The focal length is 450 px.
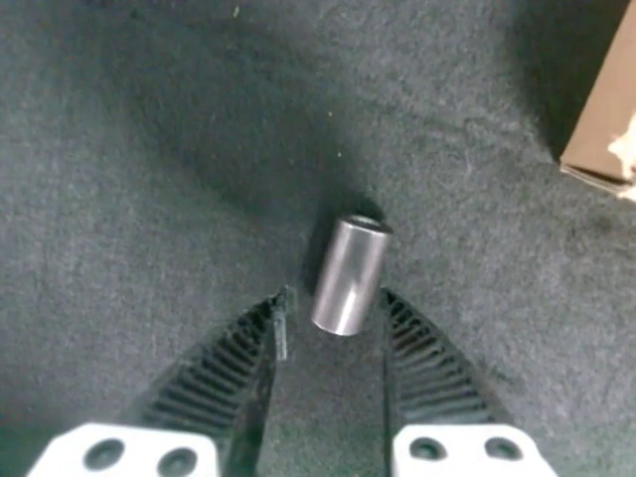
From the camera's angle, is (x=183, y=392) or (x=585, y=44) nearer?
(x=183, y=392)

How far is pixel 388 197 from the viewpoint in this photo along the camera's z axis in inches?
5.50

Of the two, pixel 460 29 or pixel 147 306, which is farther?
pixel 147 306

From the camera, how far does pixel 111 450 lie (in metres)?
0.075

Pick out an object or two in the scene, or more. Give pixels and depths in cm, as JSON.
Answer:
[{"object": "grey metal sleeve", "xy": [350, 272], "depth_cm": 13.4}]

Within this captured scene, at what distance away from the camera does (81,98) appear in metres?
0.145

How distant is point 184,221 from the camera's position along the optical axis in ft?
0.493

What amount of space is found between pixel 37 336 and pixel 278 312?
108mm

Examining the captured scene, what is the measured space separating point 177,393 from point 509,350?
106 millimetres

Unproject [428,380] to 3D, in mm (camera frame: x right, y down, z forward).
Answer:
(21, 30, 95)

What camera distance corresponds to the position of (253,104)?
0.457 feet

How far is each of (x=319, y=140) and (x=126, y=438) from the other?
0.312ft

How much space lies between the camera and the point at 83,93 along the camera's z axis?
0.476 feet

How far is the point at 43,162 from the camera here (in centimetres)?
15.3

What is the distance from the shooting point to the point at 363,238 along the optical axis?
0.131m

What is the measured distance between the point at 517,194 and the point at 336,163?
5.5cm

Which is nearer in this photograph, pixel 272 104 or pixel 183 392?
pixel 183 392

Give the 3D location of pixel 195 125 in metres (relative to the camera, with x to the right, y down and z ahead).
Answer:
(-0.043, -0.036, 0.143)
